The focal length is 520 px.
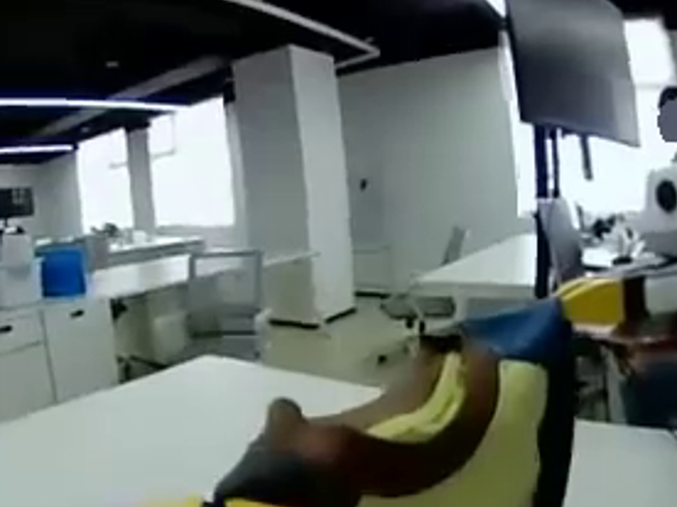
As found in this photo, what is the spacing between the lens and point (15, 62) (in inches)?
144.18

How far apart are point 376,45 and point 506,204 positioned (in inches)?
80.64

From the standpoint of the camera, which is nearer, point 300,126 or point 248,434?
point 248,434

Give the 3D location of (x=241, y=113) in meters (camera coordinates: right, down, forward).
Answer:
(-0.888, -1.351, 4.789)

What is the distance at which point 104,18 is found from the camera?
341.3 cm

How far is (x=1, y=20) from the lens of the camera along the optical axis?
113.49 inches

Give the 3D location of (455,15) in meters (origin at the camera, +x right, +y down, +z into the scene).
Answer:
(1.203, -2.204, 4.446)

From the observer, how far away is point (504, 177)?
4.85 metres

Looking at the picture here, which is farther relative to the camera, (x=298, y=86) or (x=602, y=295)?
(x=298, y=86)

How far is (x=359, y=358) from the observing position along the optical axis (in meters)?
3.71

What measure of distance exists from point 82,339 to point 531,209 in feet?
13.34

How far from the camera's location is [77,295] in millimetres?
2461

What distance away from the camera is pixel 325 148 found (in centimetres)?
477.6

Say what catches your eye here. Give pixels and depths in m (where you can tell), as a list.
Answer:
- monitor (565, 40): 0.897 m
- pillar (298, 187): 4.557 m
- garment (455, 503)

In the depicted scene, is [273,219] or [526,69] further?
[273,219]

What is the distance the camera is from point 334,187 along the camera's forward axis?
488.4 cm

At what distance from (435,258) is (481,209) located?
2.282 ft

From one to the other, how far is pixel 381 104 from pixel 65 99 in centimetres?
332.7
